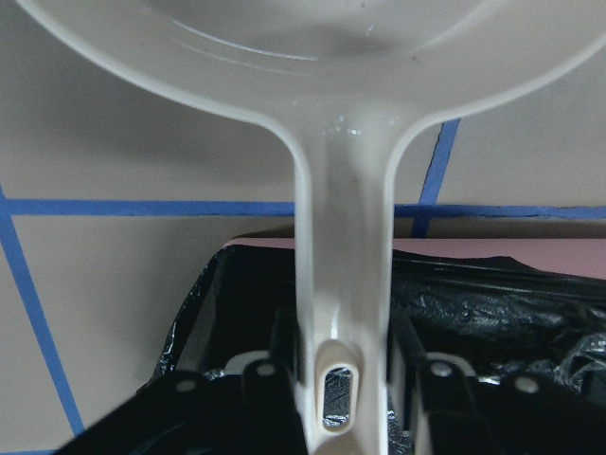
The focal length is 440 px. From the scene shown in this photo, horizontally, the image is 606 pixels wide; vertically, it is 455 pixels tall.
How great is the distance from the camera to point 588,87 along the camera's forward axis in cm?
23.3

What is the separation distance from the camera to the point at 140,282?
0.254 metres

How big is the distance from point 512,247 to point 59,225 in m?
0.259

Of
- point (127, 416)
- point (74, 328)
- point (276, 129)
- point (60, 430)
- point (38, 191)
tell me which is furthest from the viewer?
point (60, 430)

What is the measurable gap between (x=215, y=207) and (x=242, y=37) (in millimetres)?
96

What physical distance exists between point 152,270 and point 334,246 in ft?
0.476

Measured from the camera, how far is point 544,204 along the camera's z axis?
267mm

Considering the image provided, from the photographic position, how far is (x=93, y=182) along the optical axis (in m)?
0.221

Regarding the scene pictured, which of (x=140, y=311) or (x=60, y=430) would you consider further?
(x=60, y=430)

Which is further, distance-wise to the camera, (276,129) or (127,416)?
(276,129)

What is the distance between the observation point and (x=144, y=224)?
0.775 feet

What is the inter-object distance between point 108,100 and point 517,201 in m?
0.231

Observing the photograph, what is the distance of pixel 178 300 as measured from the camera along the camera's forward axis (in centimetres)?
26.5

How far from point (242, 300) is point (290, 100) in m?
0.101

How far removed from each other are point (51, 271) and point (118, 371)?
3.32 inches

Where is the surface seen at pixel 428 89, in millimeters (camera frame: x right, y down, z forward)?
(40, -45, 144)

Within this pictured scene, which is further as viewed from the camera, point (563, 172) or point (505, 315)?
point (563, 172)

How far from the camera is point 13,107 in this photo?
0.198 metres

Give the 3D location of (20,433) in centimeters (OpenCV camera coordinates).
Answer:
(-20.0, 14.4, 30.3)

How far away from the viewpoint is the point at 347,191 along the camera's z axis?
14.4 cm

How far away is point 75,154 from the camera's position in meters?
0.212

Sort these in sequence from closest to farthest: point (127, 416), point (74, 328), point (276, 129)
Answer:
1. point (127, 416)
2. point (276, 129)
3. point (74, 328)

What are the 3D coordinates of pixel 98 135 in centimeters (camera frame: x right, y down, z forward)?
(-10.0, -4.4, 20.9)
